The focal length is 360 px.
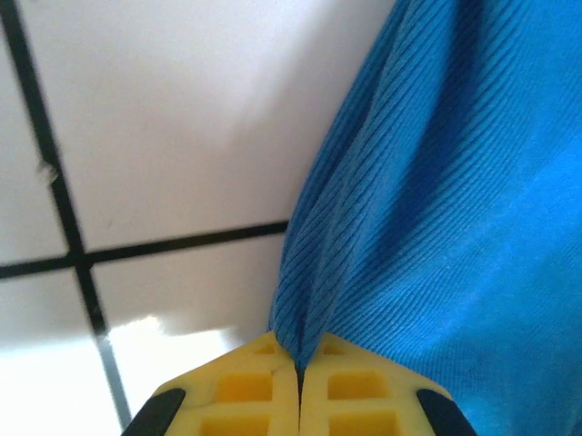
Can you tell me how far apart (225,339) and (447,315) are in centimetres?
7.1

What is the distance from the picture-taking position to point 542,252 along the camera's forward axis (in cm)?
12.4

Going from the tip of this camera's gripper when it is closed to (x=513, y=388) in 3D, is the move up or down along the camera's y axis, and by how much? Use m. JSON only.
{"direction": "down", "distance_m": 0.033}

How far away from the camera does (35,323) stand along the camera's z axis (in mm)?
86

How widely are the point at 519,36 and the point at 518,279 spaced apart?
81mm

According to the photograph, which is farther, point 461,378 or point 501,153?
point 461,378

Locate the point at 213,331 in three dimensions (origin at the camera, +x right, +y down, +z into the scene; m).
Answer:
(-0.022, 0.031, 0.102)

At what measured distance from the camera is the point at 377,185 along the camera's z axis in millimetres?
82

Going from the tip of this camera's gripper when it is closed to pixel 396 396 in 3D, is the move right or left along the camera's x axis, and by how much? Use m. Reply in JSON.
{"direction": "right", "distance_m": 0.017}

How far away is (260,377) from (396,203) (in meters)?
0.06

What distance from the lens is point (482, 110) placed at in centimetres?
8.8

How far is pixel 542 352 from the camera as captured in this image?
142 millimetres

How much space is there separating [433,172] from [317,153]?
1.19 inches

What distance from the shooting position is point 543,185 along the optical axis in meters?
0.11

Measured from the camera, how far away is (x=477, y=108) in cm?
8.8

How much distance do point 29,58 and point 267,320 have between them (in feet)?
0.28

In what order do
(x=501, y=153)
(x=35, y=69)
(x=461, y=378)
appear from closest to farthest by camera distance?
(x=35, y=69)
(x=501, y=153)
(x=461, y=378)

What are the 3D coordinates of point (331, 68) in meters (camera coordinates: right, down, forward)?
(0.010, -0.037, 0.088)

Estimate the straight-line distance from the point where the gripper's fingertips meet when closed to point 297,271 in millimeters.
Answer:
23

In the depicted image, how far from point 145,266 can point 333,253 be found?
0.05m

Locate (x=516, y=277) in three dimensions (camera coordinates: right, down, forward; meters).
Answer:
(0.080, 0.020, 0.125)

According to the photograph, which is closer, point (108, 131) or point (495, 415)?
point (108, 131)

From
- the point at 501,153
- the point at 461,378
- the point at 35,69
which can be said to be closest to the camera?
the point at 35,69

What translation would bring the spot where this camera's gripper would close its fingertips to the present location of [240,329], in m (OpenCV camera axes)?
(-0.016, -0.003, 0.010)

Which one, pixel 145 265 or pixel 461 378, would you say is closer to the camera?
pixel 145 265

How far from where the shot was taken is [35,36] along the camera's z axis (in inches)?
2.72

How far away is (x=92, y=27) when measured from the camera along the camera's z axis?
0.07 metres
